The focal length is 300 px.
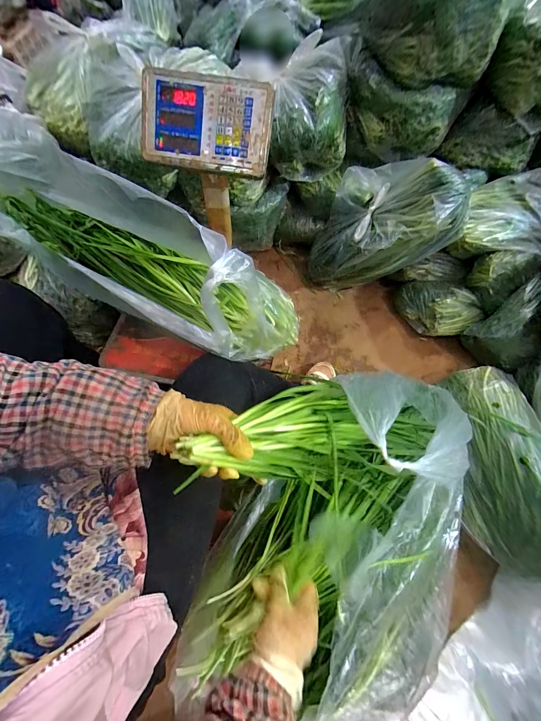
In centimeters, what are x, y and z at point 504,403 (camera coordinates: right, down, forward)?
(53.2, 9.8, 67.6)

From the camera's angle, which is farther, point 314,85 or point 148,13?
point 148,13

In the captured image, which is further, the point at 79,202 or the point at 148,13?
the point at 148,13

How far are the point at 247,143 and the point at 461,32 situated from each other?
533 millimetres

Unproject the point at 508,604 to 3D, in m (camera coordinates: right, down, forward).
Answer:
(0.499, 0.512, 0.625)

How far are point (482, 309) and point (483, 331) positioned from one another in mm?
65

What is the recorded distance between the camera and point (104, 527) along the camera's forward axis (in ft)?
0.958

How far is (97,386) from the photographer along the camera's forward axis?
29.6 cm

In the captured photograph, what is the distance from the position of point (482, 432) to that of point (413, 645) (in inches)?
17.35

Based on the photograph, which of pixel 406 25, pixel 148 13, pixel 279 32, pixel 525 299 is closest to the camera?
pixel 406 25

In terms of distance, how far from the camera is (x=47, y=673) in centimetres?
15.4

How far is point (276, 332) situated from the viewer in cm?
43.9

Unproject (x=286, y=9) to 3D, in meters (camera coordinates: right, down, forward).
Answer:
(0.062, -1.348, 1.142)

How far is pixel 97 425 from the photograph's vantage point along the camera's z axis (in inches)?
11.29

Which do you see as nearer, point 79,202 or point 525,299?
point 79,202

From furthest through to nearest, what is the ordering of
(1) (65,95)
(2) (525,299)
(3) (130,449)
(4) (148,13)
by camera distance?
(4) (148,13) > (1) (65,95) > (2) (525,299) > (3) (130,449)

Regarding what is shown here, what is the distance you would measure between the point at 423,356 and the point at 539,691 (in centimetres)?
70.4

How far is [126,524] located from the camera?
31.2 centimetres

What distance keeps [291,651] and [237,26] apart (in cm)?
195.6

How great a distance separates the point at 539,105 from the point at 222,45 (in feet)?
4.421

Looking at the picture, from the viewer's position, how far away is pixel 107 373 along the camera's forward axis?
0.312 metres

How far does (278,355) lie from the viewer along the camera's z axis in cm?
88.7

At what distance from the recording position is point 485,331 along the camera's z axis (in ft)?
2.609
